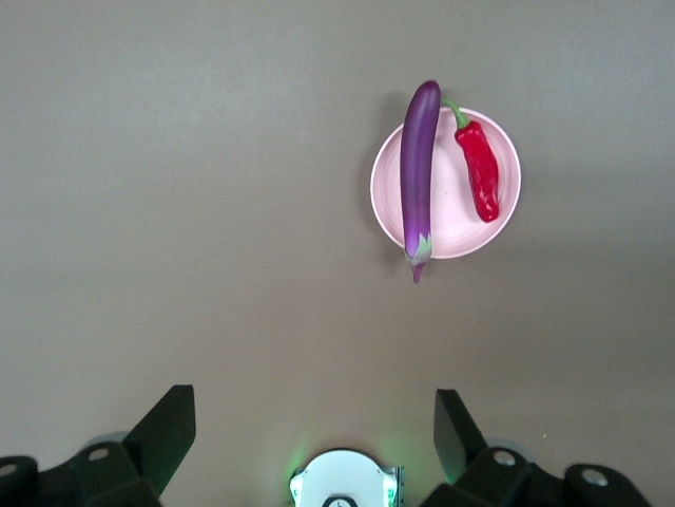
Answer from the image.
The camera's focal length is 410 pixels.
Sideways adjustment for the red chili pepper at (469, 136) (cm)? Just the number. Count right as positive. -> 16.9
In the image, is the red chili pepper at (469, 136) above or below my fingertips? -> above
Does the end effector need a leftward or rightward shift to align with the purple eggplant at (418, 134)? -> right
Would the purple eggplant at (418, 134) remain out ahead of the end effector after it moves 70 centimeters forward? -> nope
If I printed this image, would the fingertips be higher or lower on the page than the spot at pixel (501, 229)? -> lower
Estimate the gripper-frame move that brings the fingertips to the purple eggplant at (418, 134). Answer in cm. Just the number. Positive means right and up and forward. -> [10.2, 18.0, 33.9]
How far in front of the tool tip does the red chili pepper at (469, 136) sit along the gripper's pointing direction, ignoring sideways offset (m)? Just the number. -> 0.356
